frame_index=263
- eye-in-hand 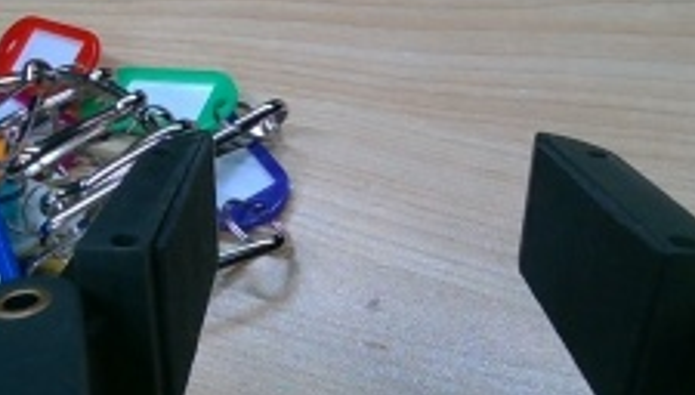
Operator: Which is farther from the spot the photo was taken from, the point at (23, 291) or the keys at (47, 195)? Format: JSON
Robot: {"estimate": "keys at (47, 195)"}
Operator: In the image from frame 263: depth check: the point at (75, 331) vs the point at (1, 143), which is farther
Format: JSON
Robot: {"estimate": "point at (1, 143)"}
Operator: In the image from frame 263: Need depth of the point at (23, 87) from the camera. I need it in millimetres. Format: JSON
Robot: {"estimate_mm": 163}
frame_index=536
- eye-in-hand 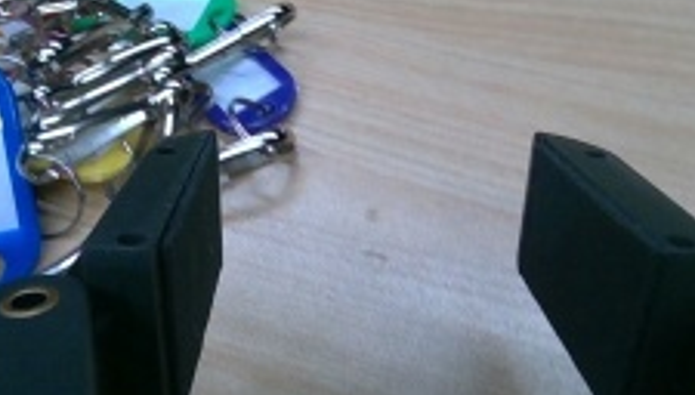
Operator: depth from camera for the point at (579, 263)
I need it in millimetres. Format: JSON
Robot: {"estimate_mm": 88}
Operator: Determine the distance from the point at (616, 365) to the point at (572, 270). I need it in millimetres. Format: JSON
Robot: {"estimate_mm": 14}
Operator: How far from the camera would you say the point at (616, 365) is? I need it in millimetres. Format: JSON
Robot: {"estimate_mm": 80}
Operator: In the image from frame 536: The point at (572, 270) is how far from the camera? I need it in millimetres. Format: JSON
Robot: {"estimate_mm": 89}
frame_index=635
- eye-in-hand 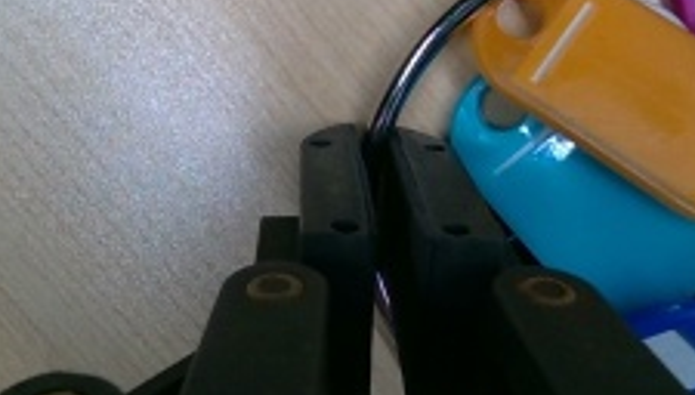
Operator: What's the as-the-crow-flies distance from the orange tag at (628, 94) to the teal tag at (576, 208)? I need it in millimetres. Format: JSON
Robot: {"estimate_mm": 18}
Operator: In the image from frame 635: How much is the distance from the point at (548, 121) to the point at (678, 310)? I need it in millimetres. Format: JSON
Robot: {"estimate_mm": 30}
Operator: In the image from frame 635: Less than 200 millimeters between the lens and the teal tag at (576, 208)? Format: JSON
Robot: {"estimate": true}
